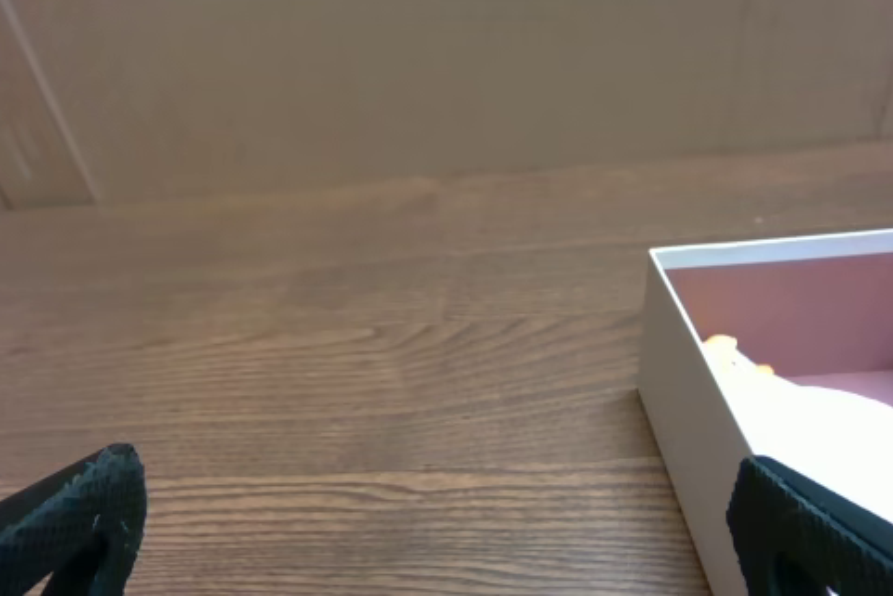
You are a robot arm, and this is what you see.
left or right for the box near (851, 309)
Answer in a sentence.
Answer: With respect to the fingers, the box is located on the right.
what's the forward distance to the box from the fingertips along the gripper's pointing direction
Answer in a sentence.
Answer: For the fingertips to be even with the box, the arm must advance 192 mm.
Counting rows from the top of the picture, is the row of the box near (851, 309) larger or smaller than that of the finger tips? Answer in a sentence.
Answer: The row number is smaller for the box near (851, 309).
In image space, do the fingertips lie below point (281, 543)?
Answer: No.
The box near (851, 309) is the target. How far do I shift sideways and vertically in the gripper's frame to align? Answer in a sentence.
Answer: Aligning the claw with the box near (851, 309) in gripper coordinates takes 207 mm right and 82 mm down.
